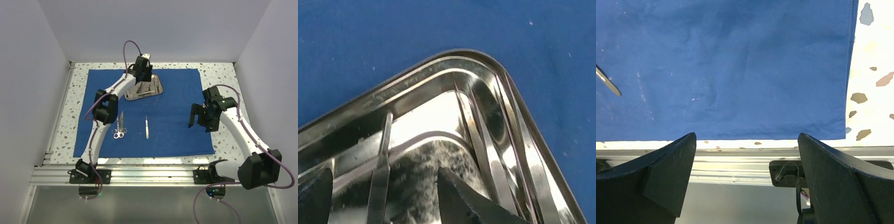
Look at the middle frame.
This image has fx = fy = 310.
How far must the jaws travel forward to reach the level of the tray at pixel (342, 119)?
1) 1.7 centimetres
2) 3.6 centimetres
3) 0.8 centimetres
4) 0.4 centimetres
2) 3.6 centimetres
Lateral shift needed to align the end effector with the tray at pixel (342, 119)?
1) 2.5 centimetres left
2) 2.5 centimetres right
1) 2.5 centimetres left
Would the gripper still be short of the slim silver instrument at pixel (379, 182) after advancing 2.8 centimetres in the direction it points?
1) Yes
2) No
2) No
How far do I need to slide sideways to line up with the slim silver instrument at pixel (379, 182) in centimeters?
0.5 centimetres left
